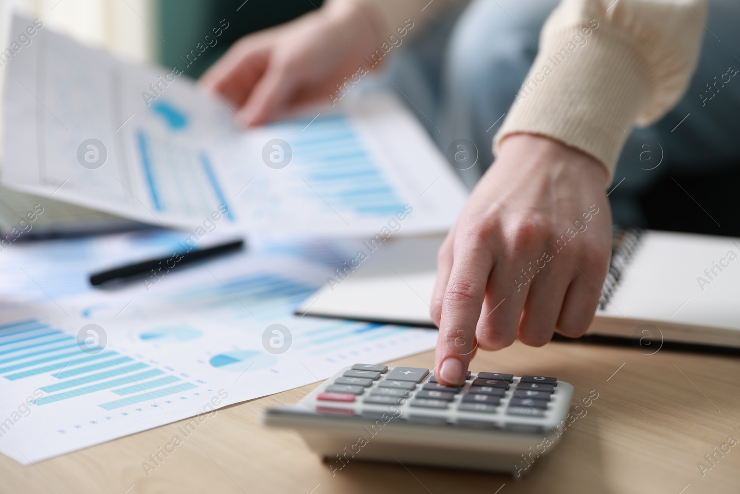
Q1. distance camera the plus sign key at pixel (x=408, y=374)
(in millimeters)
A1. ~405 mm

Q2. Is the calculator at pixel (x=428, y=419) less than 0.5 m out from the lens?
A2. yes

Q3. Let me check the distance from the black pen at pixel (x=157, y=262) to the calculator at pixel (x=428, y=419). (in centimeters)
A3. ~34.7 cm

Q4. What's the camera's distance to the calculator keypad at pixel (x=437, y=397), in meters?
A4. ~0.375 m

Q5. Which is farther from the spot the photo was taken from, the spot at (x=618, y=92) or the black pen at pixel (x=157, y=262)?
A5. the black pen at pixel (x=157, y=262)

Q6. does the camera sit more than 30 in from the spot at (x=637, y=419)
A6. no

